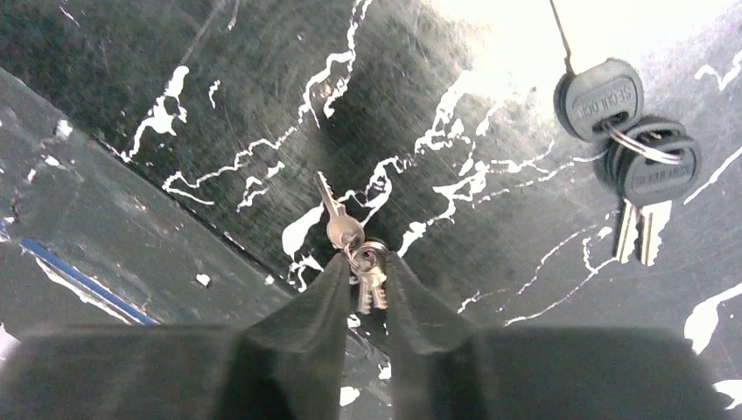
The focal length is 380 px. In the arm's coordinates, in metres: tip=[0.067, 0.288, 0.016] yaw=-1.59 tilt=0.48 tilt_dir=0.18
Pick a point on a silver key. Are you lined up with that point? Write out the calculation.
Silver key: at (346, 235)
Going straight down, the gripper lands at: (352, 254)
Error right in the image ≈ -0.002 m
Error up in the image ≈ 0.010 m
Image right, in the arm's axes = (cos(yaw), sin(yaw)) = (cos(-1.59), sin(-1.59)) = (-0.019, -1.000)
Image up, in the arm's axes = (-sin(yaw), cos(yaw)) = (1.000, -0.019)
Move = error right × image right + error up × image up = -0.002 × (-0.019, -1.000) + 0.010 × (1.000, -0.019) = (0.010, 0.002) m
Target = tip + move = (0.067, 0.288) + (0.010, 0.002) = (0.077, 0.290) m
Length of the move = √(0.010² + 0.002²) = 0.010 m
Lined up (within 0.02 m)? 0.010 < 0.02, so yes
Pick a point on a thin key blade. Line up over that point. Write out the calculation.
Thin key blade: at (655, 212)
Going straight down, the gripper lands at: (352, 254)
Error right in the image ≈ 0.108 m
Error up in the image ≈ 0.024 m
Image right, in the arm's axes = (cos(yaw), sin(yaw)) = (cos(-1.59), sin(-1.59)) = (-0.019, -1.000)
Image up, in the arm's axes = (-sin(yaw), cos(yaw)) = (1.000, -0.019)
Move = error right × image right + error up × image up = 0.108 × (-0.019, -1.000) + 0.024 × (1.000, -0.019) = (0.022, -0.108) m
Target = tip + move = (0.067, 0.288) + (0.022, -0.108) = (0.089, 0.180) m
Length of the move = √(0.022² + (-0.108)²) = 0.110 m
Lined up before the move (within 0.02 m)? 0.110 ≥ 0.02, so no
